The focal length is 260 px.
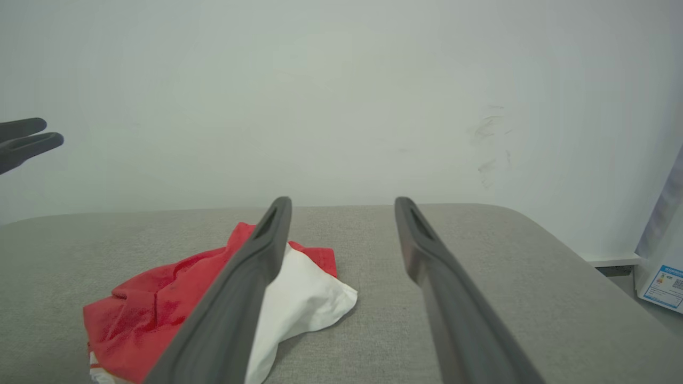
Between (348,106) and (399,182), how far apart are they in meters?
0.23

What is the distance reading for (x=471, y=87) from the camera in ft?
1.90

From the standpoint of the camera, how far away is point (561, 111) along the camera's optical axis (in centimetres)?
58.9

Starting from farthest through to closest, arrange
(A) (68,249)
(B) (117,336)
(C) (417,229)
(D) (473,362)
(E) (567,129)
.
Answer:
(E) (567,129) → (A) (68,249) → (B) (117,336) → (C) (417,229) → (D) (473,362)

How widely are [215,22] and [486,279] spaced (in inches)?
27.12

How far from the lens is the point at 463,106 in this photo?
23.43 inches

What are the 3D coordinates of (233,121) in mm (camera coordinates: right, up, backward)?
(-258, 164, -623)

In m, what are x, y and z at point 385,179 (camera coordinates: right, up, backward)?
(0.114, 0.026, -0.666)

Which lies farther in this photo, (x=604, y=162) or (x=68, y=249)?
(x=604, y=162)

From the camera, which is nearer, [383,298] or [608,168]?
[383,298]

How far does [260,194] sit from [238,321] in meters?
0.66

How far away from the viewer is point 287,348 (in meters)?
0.24

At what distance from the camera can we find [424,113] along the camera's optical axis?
0.60 metres

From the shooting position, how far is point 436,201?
68.5cm

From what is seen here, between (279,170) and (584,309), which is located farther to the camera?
(279,170)

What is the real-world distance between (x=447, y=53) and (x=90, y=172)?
0.95 metres

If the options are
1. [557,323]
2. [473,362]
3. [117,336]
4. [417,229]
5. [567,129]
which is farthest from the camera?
[567,129]

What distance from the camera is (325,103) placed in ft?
1.98

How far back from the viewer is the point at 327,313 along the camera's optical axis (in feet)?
0.83

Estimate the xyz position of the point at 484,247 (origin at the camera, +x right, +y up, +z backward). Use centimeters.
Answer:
(20.9, -8.4, -37.5)

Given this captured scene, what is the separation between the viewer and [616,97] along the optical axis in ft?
1.88

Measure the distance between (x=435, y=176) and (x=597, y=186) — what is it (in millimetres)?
434

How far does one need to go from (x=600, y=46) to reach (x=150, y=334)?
2.944ft
